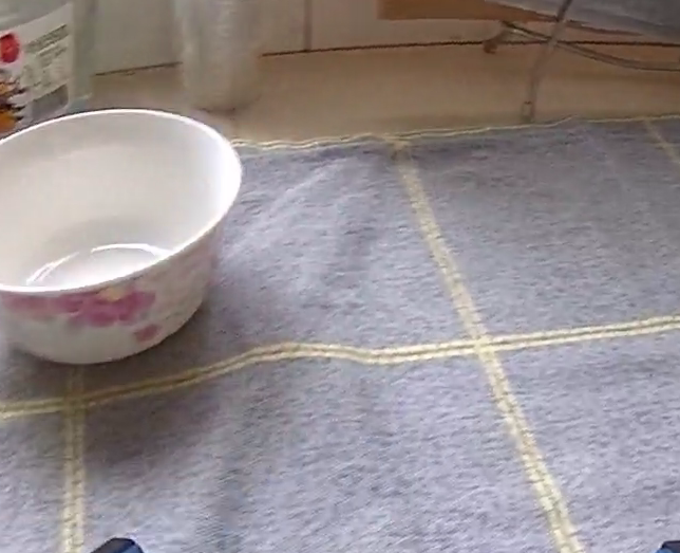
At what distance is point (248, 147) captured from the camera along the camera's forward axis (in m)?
0.383

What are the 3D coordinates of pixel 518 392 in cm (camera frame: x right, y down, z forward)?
(6.2, 4.0, 26.8)

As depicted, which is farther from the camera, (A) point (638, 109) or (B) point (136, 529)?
(A) point (638, 109)

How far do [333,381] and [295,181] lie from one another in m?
0.126

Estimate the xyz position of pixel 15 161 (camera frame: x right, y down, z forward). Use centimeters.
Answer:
(-12.9, -4.8, 29.3)

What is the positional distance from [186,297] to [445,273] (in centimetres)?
10.9

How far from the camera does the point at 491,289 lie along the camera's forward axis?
31.1 centimetres

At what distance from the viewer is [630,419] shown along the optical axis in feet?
0.847

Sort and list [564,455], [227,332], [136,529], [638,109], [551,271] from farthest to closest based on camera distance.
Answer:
[638,109], [551,271], [227,332], [564,455], [136,529]

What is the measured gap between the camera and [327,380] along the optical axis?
266mm

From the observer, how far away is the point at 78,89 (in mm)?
389

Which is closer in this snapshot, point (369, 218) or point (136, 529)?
point (136, 529)

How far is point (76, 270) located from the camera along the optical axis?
0.991ft

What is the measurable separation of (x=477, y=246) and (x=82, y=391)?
173mm

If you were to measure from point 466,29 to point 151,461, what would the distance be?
1.224ft

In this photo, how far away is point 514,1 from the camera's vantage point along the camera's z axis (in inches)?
15.69

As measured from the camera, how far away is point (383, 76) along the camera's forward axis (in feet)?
1.526

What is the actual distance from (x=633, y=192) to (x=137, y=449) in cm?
26.0

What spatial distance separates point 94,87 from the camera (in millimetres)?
455

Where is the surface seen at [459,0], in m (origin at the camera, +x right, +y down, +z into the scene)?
(0.061, -0.147, 0.397)

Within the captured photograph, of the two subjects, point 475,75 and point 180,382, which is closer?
point 180,382

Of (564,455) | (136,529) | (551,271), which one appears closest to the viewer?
(136,529)

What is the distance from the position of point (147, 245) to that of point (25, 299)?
0.297 feet
